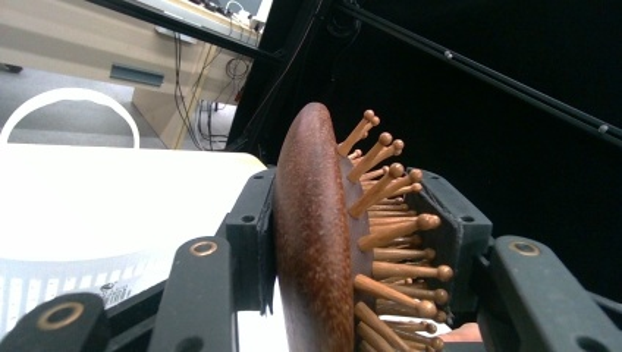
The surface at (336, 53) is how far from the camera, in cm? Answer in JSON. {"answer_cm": 145.9}
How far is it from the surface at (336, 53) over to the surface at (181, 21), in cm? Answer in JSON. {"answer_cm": 68.8}
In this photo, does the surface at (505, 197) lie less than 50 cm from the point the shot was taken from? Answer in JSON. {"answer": false}
